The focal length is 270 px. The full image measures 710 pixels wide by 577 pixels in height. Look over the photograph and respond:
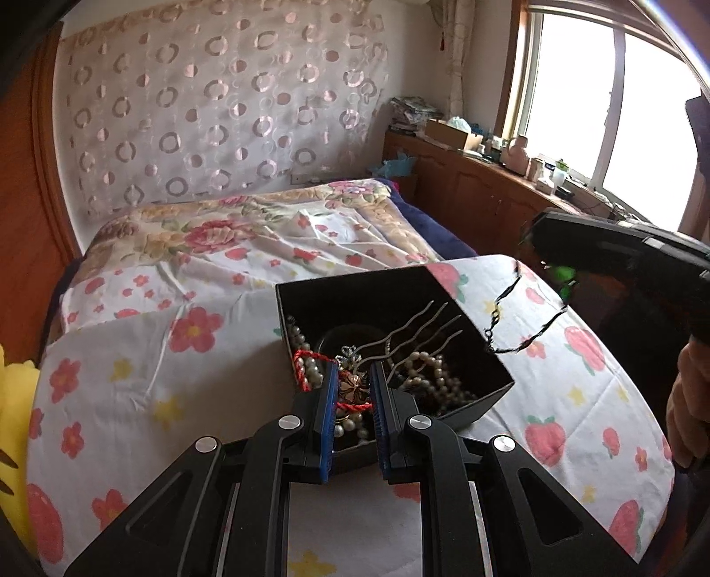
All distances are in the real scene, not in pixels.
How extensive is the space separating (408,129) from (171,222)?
1713 millimetres

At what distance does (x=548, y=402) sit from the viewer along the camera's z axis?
19.6cm

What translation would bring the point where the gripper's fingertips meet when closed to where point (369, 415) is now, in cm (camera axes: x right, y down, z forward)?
(1.0, 3.8, 3.4)

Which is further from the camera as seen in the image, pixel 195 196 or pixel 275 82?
pixel 195 196

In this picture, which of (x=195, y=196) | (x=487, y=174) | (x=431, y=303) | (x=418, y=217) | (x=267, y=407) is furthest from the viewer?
(x=195, y=196)

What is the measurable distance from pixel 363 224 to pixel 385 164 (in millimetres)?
853

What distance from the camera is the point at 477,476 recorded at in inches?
2.54

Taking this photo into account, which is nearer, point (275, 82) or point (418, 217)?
point (418, 217)

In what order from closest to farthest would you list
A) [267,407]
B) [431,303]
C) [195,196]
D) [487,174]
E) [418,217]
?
[267,407]
[431,303]
[418,217]
[487,174]
[195,196]

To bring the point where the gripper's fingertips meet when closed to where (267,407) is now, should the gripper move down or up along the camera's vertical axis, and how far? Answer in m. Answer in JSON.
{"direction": "down", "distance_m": 0.041}

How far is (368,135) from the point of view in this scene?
70.84 inches

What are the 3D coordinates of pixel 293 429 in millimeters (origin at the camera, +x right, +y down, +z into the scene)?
(-18, 38, 74)

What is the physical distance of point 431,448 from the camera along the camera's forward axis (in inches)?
2.59

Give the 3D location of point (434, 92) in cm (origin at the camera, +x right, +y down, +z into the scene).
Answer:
(63.7, -167.0, 163.5)

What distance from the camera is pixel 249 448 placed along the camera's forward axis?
0.066 meters

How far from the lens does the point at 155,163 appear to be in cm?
124.7

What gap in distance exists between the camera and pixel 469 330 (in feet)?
0.596

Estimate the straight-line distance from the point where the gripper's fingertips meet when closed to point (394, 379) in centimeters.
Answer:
6.1

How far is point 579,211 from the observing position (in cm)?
97.0

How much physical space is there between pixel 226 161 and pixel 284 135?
436mm

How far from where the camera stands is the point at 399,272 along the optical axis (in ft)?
0.726

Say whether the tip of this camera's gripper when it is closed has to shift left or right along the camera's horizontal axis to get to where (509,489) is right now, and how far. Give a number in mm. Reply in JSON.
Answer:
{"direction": "right", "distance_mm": 39}

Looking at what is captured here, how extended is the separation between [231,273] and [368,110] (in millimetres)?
1706

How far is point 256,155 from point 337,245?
1.270 metres

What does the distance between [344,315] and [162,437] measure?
177mm

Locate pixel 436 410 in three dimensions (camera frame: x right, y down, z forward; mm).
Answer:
(53, 71, 162)

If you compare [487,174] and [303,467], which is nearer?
[303,467]
